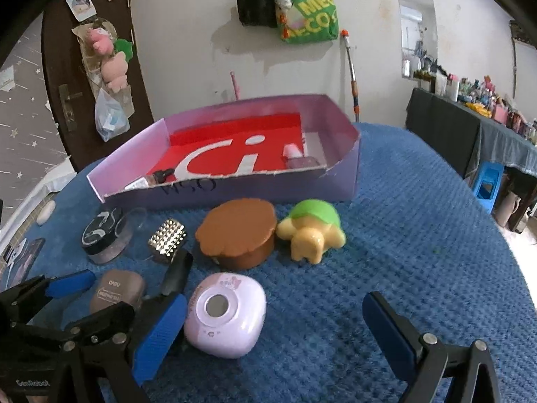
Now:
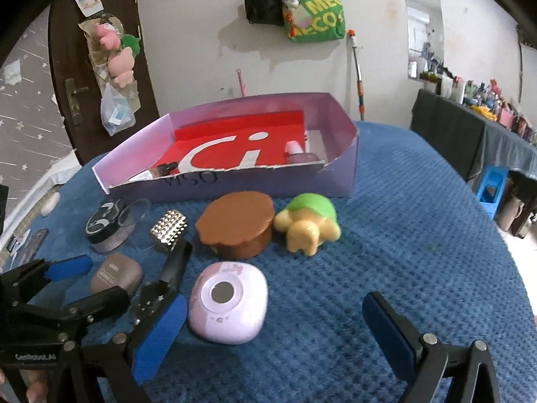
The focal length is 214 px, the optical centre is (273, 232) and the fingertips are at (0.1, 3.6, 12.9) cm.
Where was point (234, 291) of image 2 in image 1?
[228, 305]
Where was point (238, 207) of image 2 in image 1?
[239, 216]
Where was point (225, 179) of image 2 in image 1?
[224, 185]
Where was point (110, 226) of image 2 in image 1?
[107, 237]
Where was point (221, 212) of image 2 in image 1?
[222, 221]
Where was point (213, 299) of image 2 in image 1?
[207, 312]
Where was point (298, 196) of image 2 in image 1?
[301, 203]
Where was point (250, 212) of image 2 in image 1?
[252, 220]
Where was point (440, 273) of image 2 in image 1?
[445, 276]
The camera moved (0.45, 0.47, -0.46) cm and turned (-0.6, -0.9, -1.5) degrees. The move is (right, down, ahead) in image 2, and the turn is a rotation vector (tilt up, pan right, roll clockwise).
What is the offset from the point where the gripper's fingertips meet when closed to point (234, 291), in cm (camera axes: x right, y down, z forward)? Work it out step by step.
In image 1: (228, 305)
Lens distortion: too large to triangulate
Depth by eye: about 11.3 cm
Right of the camera: about -2.2 cm
Down from the camera: about 3.3 cm
From the fingertips = (right, down, depth) - fingertips = (-2.2, 3.3, 11.3) - (0.1, 3.6, 12.9) = (-2.3, -0.3, -1.6) cm
Would closing now pinch that exact spot? maybe
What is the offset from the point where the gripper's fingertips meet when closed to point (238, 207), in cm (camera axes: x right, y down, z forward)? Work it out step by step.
In image 1: (239, 216)
Lens distortion: small
Corrected for the turn = (239, 216) rotated by (0.6, 0.9, 1.5) degrees = (243, 213)
Parallax in y = 213 - 207 = 6 px, too small to triangulate
Depth by eye: about 16.3 cm
Right of the camera = (x - centre x) * depth / focal length = (238 - 273) * 16.3 / 214 = -2.7 cm
Down from the camera = (y - centre y) * depth / focal length = (207 - 232) * 16.3 / 214 = -1.9 cm
From the fingertips = (right, down, depth) - fingertips = (-2.7, -1.9, 16.3) - (0.1, 3.6, 12.9) = (-2.8, -5.5, 3.4) cm
Would closing now pinch that exact spot? no
